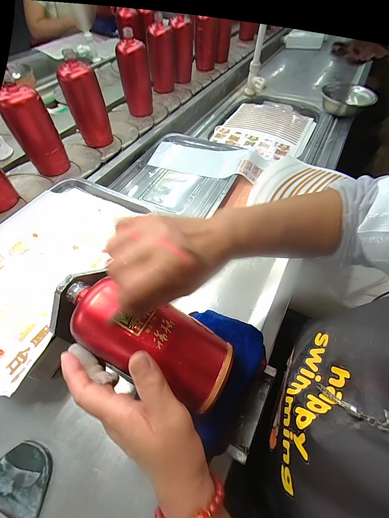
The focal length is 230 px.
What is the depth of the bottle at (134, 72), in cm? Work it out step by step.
Opposite edges: (127, 26), (142, 117)
True size: about 27.0 cm
Size in pixels = sqrt((142 - 127)^2 + (117 - 26)^2) = 92 px
Distance = focal length * true size / size in pixels = 230 * 27.0 / 92 = 67.5 cm
